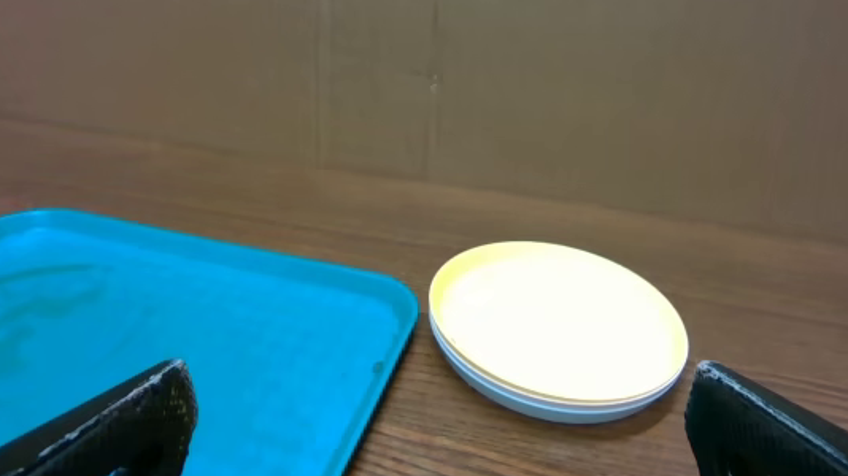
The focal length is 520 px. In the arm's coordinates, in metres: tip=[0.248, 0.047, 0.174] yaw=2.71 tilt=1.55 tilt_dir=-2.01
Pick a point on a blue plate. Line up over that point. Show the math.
Blue plate: pixel (81, 295)
Spot straight below the gripper: below the image
Offset right in the image ≈ -0.272 m
Offset up in the image ≈ 0.259 m
Image right, in the arm's axes = (cos(yaw), sin(yaw)) = (cos(2.71), sin(2.71)) = (-0.908, 0.418)
Image up, in the arm's axes = (-sin(yaw), cos(yaw)) = (-0.418, -0.908)
Move = offset right × image right + offset up × image up = -0.272 × (-0.908, 0.418) + 0.259 × (-0.418, -0.908) = (0.139, -0.349) m
Goal = tip + move = (0.248, 0.047) + (0.139, -0.349) = (0.387, -0.302) m
Distance to move = √(0.139² + (-0.349)²) = 0.376 m
Lined up already (within 0.02 m)? 0.376 ≥ 0.02, so no
